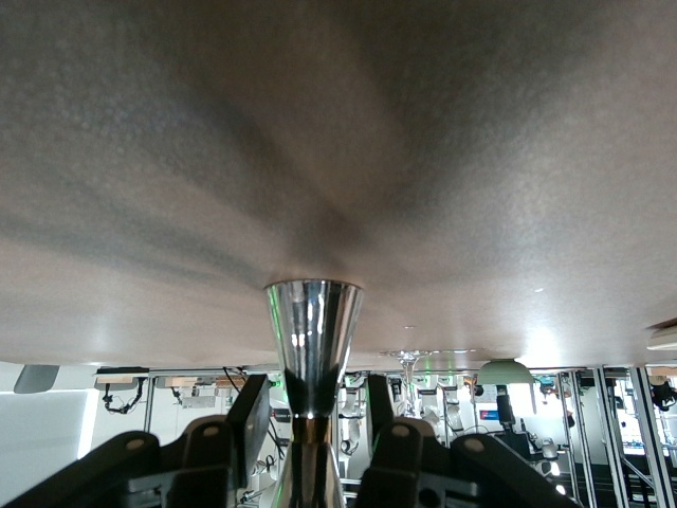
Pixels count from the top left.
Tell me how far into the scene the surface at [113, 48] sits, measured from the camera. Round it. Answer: Roughly 0.04m
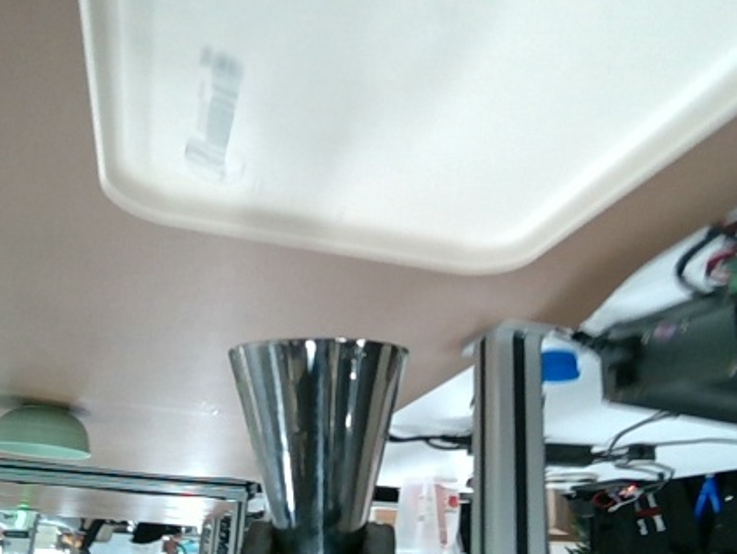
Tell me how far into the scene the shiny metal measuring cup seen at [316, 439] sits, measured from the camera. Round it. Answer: Roughly 0.13m
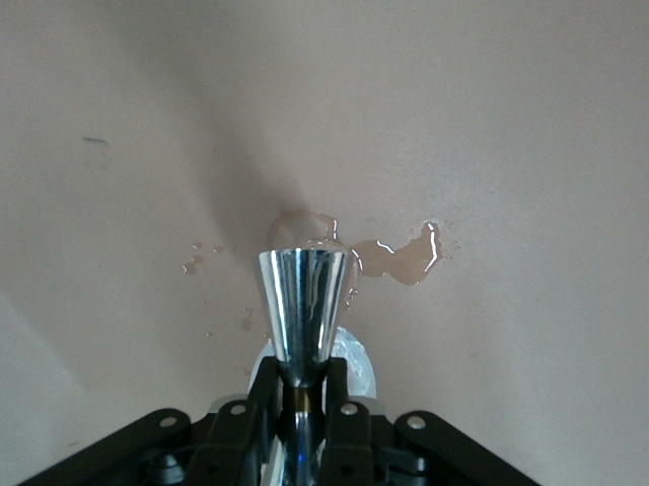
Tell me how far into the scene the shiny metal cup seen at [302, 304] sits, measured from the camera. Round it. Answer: Roughly 0.14m
